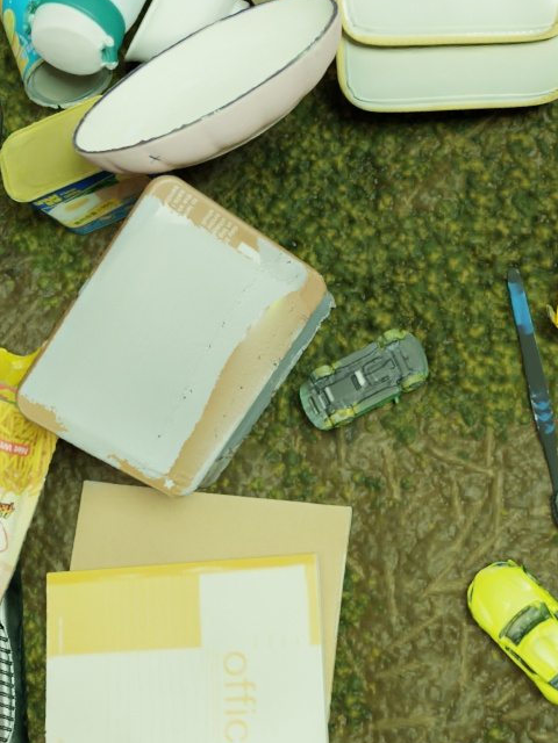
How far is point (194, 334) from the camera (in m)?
0.630
